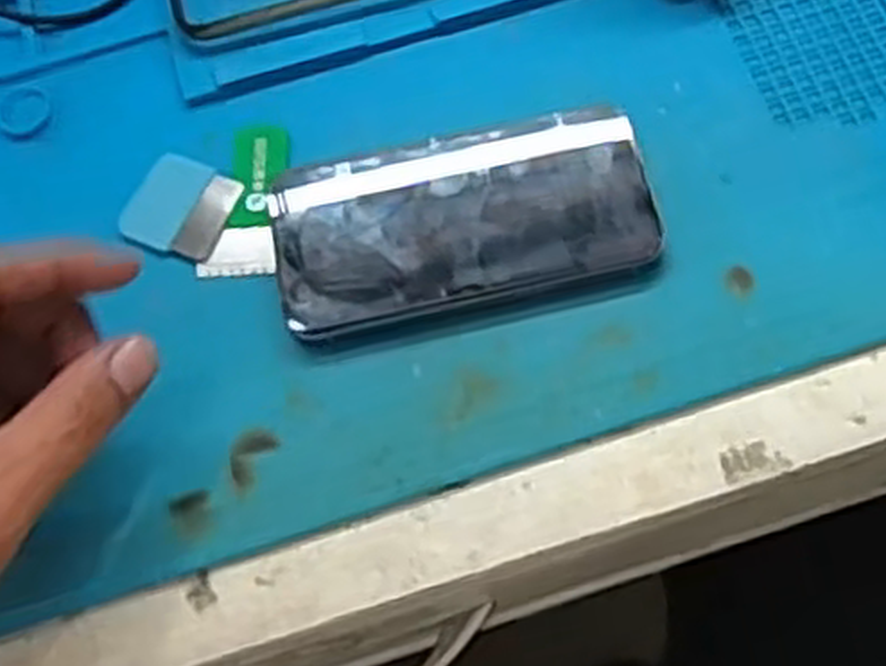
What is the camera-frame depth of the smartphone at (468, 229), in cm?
44.6
